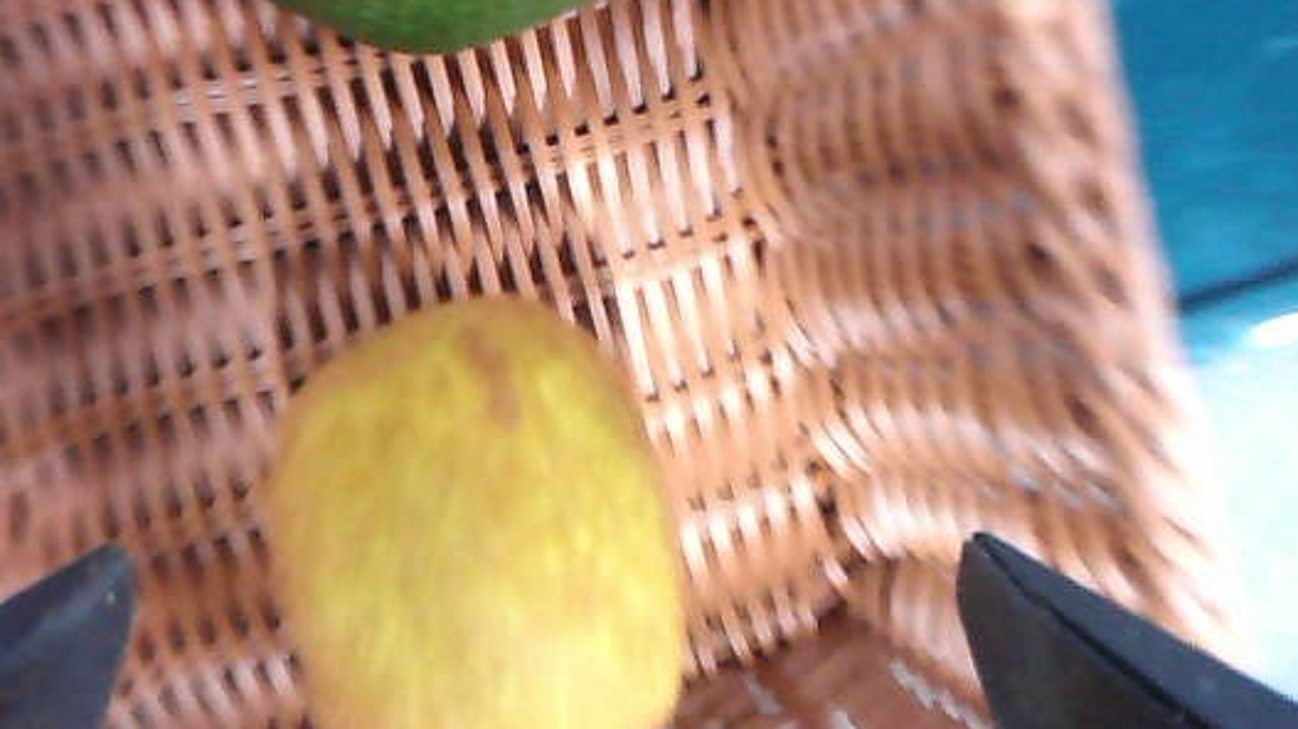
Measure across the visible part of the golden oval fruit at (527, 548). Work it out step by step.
Actual size ≈ 5.5 cm
Edge pixels: (282, 609), (672, 512)
Size in pixels = √((672 − 282)² + (609 − 512)²) = 402 px
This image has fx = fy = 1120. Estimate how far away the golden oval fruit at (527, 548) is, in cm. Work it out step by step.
Depth = focal length × actual size ÷ size in pixels = 1120 × 5.5 ÷ 402 = 15.3 cm
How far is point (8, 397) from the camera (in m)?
0.180
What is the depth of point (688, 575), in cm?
19.2
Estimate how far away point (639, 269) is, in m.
0.186
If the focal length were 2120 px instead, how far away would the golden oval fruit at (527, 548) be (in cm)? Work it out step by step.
Depth = focal length × actual size ÷ size in pixels = 2120 × 5.5 ÷ 402 = 29.0 cm
